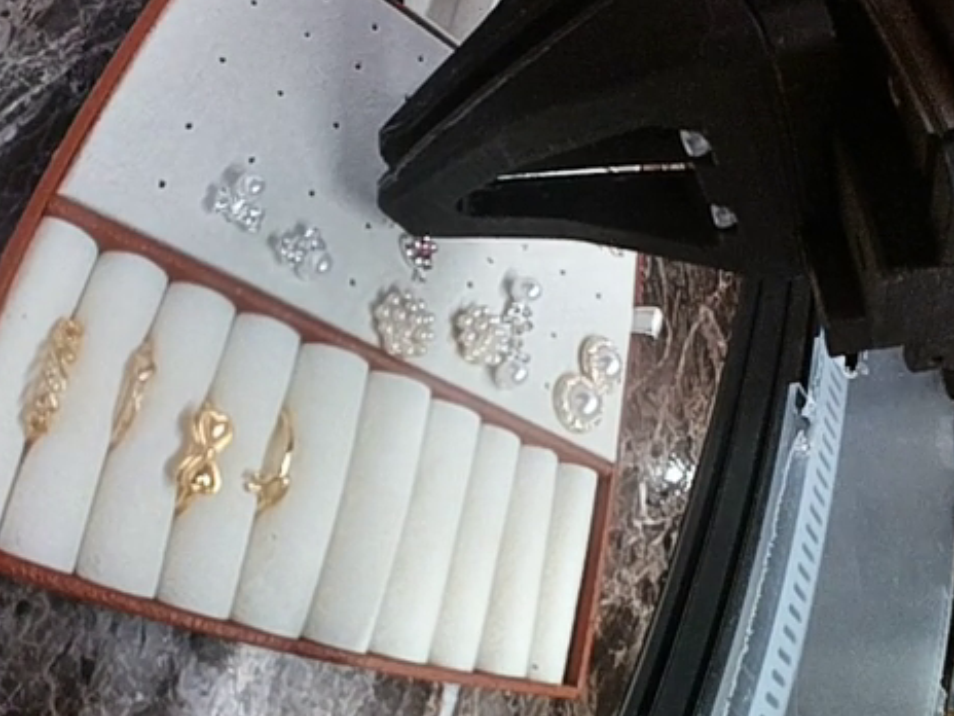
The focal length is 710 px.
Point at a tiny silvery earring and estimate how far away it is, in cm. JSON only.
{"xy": [303, 247], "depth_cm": 13.6}
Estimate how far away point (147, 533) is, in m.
0.110
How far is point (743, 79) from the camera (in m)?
0.075
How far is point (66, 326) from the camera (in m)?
0.107
